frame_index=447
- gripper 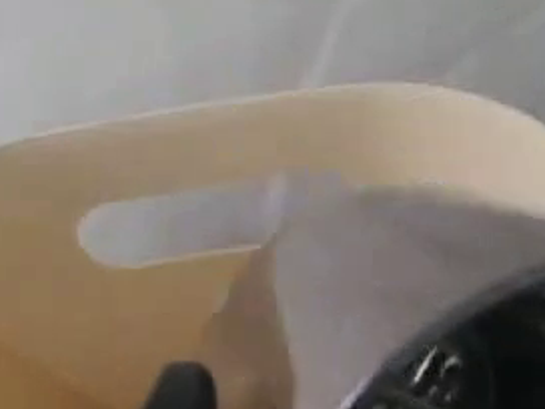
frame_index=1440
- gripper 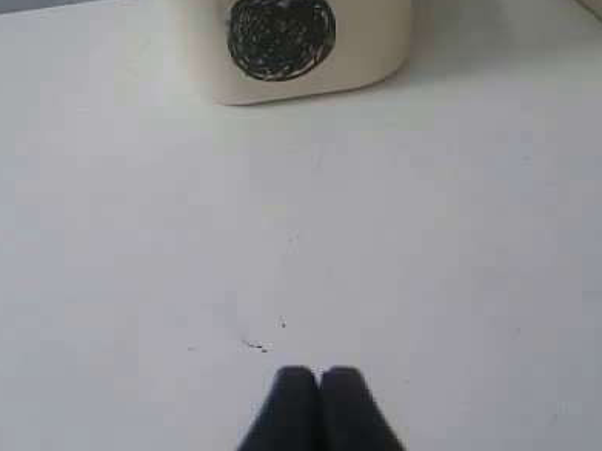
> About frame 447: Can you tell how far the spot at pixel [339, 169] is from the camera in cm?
25.2cm.
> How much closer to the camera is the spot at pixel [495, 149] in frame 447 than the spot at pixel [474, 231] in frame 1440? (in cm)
13.8cm.
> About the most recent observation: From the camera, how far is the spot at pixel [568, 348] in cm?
30.6cm.
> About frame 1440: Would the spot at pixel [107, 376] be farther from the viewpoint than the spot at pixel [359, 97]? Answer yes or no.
No.
